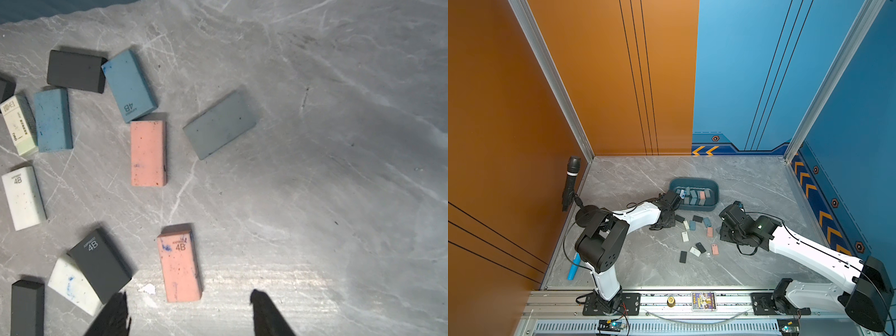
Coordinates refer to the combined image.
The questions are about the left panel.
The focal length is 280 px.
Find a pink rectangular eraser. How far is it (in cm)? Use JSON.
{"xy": [179, 263], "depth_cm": 19.8}
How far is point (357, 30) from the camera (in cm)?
17.8
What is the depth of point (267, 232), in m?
0.19
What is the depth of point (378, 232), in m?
0.18
